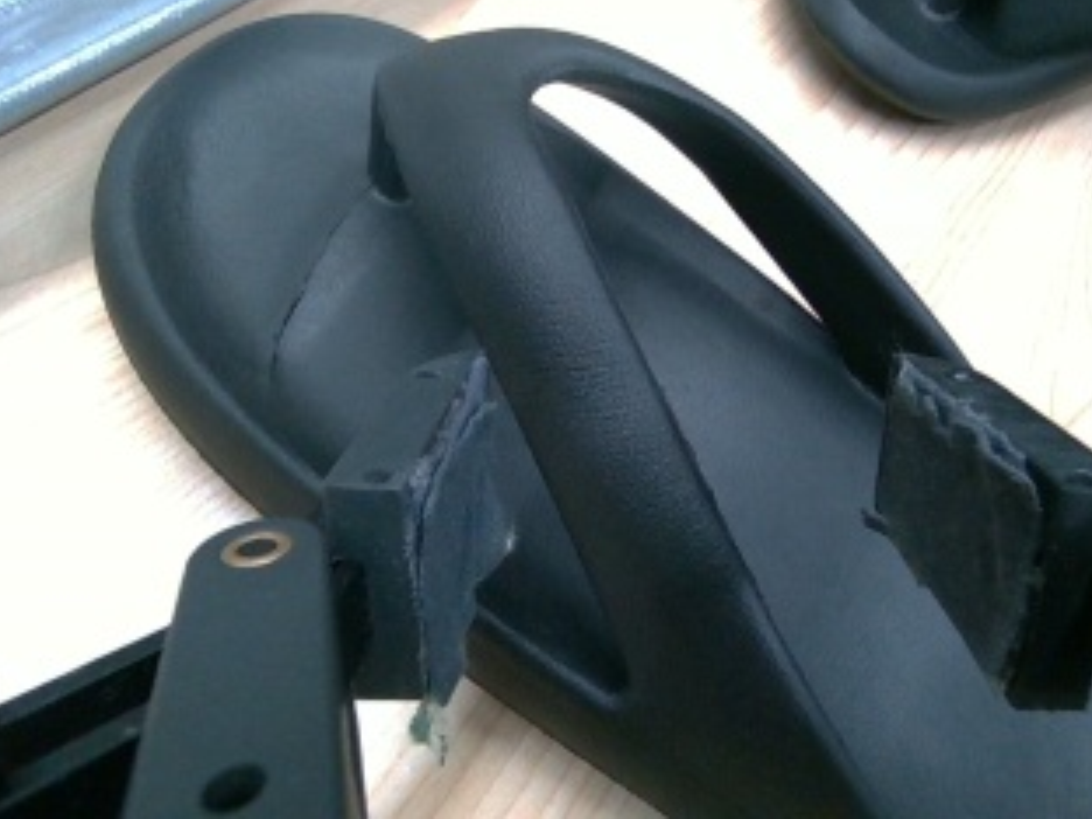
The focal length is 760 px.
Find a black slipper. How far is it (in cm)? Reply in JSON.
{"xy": [358, 222], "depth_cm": 16.9}
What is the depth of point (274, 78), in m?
0.178
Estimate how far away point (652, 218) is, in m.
0.181
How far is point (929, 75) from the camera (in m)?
0.244
